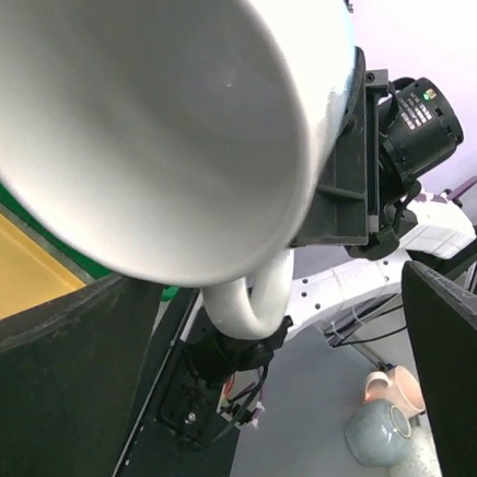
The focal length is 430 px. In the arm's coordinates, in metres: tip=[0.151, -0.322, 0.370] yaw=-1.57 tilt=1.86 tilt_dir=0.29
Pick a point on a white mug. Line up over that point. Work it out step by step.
White mug: at (153, 96)
Going straight down, the gripper lands: left of the picture
Gap right in the picture ≈ -0.066 m, ignoring height (the point only appears right of the landing spot because of the viewpoint)
Gap up in the picture ≈ 0.003 m
Picture right, in the arm's axes = (cos(yaw), sin(yaw)) = (cos(-1.57), sin(-1.57)) = (0.001, -1.000)
Picture up, in the arm's axes = (-sin(yaw), cos(yaw)) = (1.000, 0.001)
Move = gap right × picture right + gap up × picture up = -0.066 × (0.001, -1.000) + 0.003 × (1.000, 0.001) = (0.003, 0.066) m
Goal = tip + move = (0.151, -0.322) + (0.003, 0.066) = (0.154, -0.256) m
Distance to move = √(0.003² + 0.066²) = 0.066 m
Lined up to begin with (within 0.02 m)? 0.066 ≥ 0.02, so no
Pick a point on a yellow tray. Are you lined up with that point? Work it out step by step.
Yellow tray: at (3, 275)
Going straight down, the gripper lands: left of the picture
Gap right in the picture ≈ -0.104 m, ignoring height (the point only appears right of the landing spot because of the viewpoint)
Gap up in the picture ≈ 0.243 m
Picture right, in the arm's axes = (cos(yaw), sin(yaw)) = (cos(-1.57), sin(-1.57)) = (0.001, -1.000)
Picture up, in the arm's axes = (-sin(yaw), cos(yaw)) = (1.000, 0.001)
Move = gap right × picture right + gap up × picture up = -0.104 × (0.001, -1.000) + 0.243 × (1.000, 0.001) = (0.243, 0.104) m
Goal = tip + move = (0.151, -0.322) + (0.243, 0.104) = (0.394, -0.218) m
Distance to move = √(0.243² + 0.104²) = 0.264 m
Lined up (within 0.02 m)? 0.264 ≥ 0.02, so no
